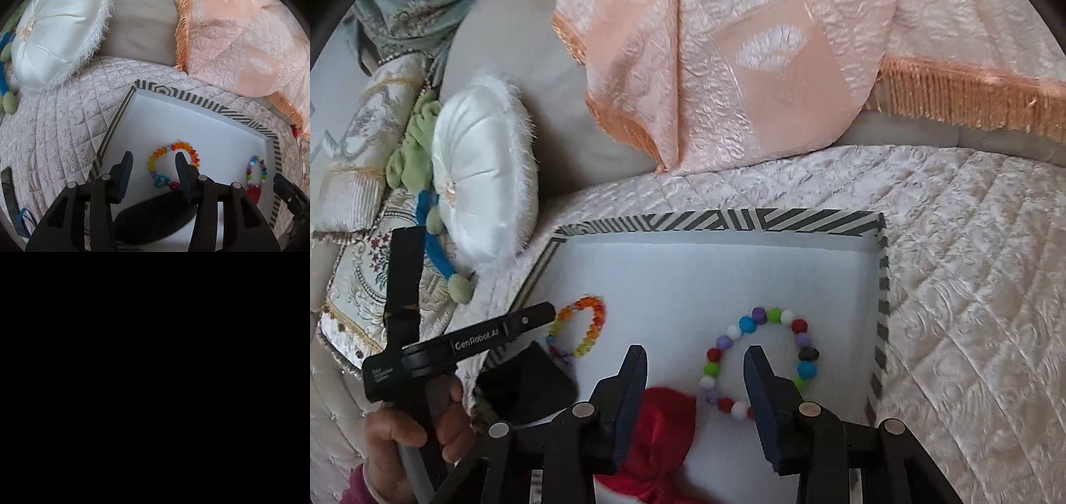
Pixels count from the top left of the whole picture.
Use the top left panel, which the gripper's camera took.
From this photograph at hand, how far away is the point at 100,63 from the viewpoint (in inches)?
10.31

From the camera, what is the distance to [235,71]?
0.215 m

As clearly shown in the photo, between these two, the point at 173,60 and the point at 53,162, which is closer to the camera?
the point at 53,162

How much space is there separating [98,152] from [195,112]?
0.162 m

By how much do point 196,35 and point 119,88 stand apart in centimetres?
19.6

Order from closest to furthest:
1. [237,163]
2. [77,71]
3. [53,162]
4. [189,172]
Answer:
[189,172], [53,162], [237,163], [77,71]

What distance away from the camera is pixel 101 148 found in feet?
0.400

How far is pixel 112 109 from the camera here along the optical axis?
7.65 inches

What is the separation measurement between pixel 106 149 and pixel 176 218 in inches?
4.26

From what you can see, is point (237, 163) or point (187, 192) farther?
point (237, 163)

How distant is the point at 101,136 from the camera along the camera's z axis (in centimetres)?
16.9

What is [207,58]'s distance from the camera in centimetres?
21.7

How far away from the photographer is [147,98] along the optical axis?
0.657ft

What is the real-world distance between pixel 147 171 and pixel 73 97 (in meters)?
0.197

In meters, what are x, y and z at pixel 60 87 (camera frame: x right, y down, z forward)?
(-0.214, -0.092, 0.203)

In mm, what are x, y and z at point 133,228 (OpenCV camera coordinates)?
(-17, 88, 76)

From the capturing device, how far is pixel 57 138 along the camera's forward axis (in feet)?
0.506
